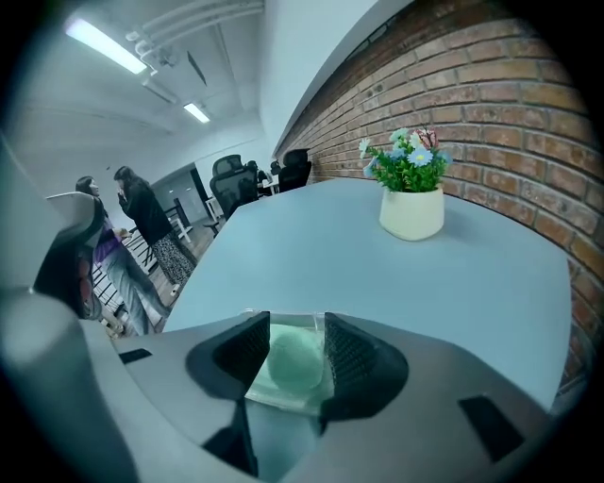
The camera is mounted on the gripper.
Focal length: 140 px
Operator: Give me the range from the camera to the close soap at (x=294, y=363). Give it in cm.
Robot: 9.9 centimeters
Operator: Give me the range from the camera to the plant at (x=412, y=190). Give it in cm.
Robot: 18.3 centimeters
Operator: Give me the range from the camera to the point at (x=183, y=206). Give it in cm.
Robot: 387.9 centimeters
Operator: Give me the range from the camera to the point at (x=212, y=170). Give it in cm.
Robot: 98.3 centimeters
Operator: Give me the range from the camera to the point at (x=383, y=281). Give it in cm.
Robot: 16.3 centimeters
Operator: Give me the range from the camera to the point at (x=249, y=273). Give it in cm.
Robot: 25.0 centimeters
